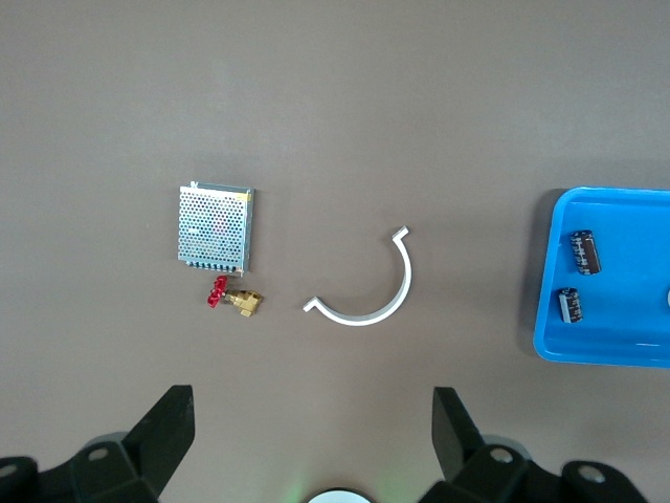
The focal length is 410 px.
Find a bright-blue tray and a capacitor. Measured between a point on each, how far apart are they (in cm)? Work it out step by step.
Bright-blue tray: pixel (624, 327), depth ≈ 62.9 cm
Capacitor: pixel (582, 241), depth ≈ 57.9 cm
Gap across the image ≈ 16.4 cm
Depth gap = 62.9 - 57.9 = 5.0 cm
Distance = sqrt(gap across the image^2 + depth gap^2) = sqrt(16.4^2 + 5.0^2) = 17.1 cm
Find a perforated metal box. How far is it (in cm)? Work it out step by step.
Position in the image: (215, 212)
Opposite edges: (211, 268), (217, 185)
Span in the image = sqrt((217 - 211)^2 + (268 - 185)^2) = 83 px
Actual span ≈ 12.4 cm
Distance from the camera = focal length * actual span / span in the image = 410 * 12.4 / 83 = 61.3 cm
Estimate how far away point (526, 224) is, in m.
0.605
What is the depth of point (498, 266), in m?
0.619
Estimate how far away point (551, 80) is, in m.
0.562
